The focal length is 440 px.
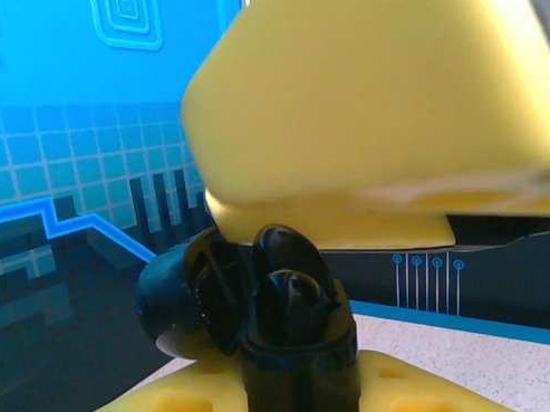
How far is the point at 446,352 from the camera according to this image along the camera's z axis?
63.0cm

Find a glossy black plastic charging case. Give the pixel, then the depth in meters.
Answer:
[296,395], 0.066 meters

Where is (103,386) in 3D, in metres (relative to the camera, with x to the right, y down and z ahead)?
(-0.234, 0.247, 0.599)

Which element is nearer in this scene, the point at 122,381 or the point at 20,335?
the point at 20,335

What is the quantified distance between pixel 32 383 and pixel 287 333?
22.44 inches

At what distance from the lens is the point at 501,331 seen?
682 mm

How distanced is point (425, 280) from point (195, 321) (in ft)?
2.518

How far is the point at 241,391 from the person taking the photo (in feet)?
0.227

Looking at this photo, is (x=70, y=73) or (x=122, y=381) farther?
(x=122, y=381)

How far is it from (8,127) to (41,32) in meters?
0.123

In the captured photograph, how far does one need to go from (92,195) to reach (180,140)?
0.594ft

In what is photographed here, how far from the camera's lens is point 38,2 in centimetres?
52.6

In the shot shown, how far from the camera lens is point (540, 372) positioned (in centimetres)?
55.6

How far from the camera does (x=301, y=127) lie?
0.137 feet

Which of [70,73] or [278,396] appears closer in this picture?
[278,396]

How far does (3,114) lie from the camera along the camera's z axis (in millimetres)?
497

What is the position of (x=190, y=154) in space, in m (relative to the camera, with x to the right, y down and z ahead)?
(-0.139, -0.085, 0.730)

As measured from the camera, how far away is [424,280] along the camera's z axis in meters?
0.774
